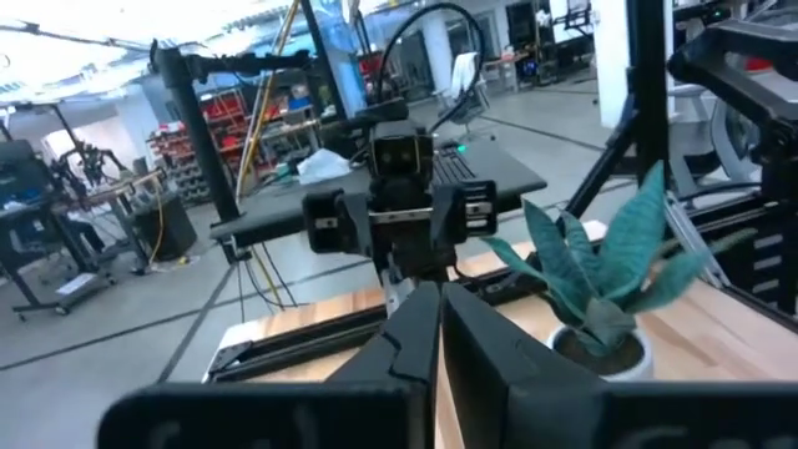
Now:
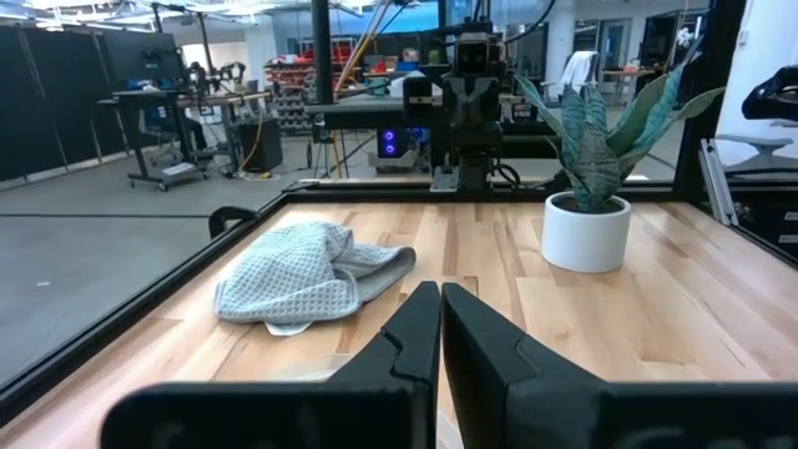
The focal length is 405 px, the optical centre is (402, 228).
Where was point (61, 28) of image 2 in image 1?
out of view
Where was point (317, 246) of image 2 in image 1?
out of view
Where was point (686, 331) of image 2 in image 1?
out of view
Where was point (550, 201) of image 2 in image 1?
hidden
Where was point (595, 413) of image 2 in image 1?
on the gripper
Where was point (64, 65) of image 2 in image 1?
out of view
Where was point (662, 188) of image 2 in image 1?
hidden
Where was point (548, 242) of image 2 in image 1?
hidden
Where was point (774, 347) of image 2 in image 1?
out of view
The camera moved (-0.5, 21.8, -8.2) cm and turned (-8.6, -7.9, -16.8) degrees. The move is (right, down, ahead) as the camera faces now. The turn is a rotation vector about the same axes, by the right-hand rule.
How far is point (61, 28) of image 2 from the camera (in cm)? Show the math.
Match in image 1: out of view, so can't triangulate
Depth ≈ 358.6 cm
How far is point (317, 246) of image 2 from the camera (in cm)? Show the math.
Match in image 1: out of view, so can't triangulate
Depth ≈ 45.7 cm
